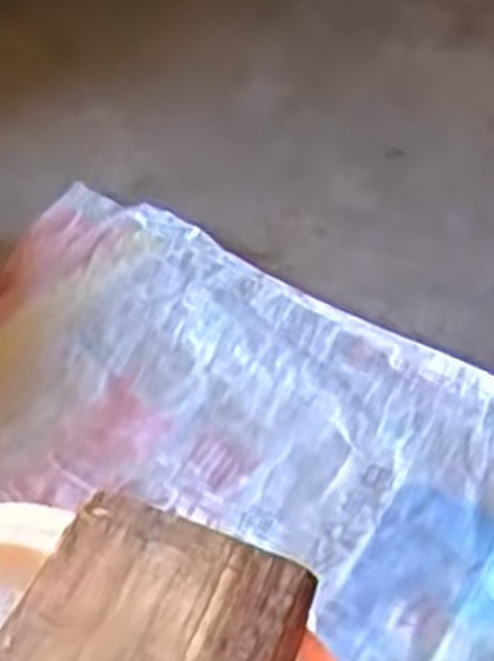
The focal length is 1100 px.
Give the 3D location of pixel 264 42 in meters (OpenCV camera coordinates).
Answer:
(0.022, -0.361, 1.356)

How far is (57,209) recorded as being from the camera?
114.5cm

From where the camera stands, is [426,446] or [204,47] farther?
[204,47]

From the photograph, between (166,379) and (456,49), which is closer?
(166,379)

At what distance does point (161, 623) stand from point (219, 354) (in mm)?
444

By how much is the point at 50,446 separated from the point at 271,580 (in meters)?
0.373

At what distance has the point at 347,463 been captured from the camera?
35.32 inches

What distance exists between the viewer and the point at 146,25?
1.397 m

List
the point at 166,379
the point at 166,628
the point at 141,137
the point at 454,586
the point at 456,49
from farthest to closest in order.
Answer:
the point at 456,49
the point at 141,137
the point at 166,379
the point at 454,586
the point at 166,628

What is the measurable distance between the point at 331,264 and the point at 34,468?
13.13 inches

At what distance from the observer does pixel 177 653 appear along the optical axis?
53.1 centimetres

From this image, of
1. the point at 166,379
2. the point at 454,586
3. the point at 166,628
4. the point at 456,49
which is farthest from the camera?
the point at 456,49

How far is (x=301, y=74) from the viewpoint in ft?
4.331

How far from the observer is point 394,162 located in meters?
1.172

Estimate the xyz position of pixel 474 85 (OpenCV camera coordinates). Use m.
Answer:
(0.271, -0.290, 1.278)

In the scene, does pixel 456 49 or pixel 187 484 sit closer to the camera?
pixel 187 484

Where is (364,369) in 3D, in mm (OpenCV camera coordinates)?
(102, 33, 960)

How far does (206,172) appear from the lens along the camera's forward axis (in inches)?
45.64

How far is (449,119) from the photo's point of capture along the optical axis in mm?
1217

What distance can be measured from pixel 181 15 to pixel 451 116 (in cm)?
40.3

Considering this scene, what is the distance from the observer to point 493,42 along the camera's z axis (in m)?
1.292

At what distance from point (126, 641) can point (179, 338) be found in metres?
0.472

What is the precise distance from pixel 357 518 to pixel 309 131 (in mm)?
535
